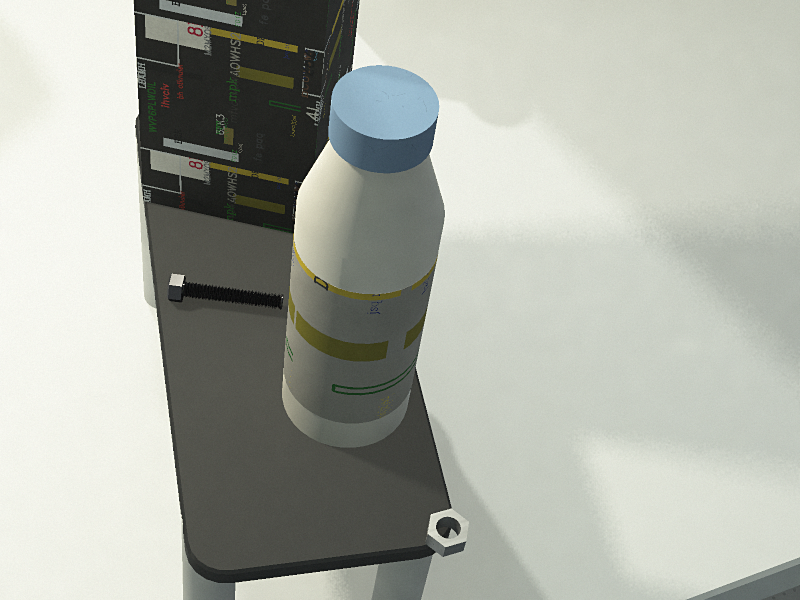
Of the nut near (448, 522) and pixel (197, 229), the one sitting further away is pixel (197, 229).
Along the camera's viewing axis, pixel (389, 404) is 0.466 m out.
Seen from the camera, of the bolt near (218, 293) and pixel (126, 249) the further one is pixel (126, 249).
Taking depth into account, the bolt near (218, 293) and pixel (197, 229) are 0.039 m apart.
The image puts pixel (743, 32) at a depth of 0.809 m.
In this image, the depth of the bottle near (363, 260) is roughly 0.403 m.
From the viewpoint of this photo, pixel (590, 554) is 0.578 m away.
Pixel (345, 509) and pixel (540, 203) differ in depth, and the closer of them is pixel (345, 509).
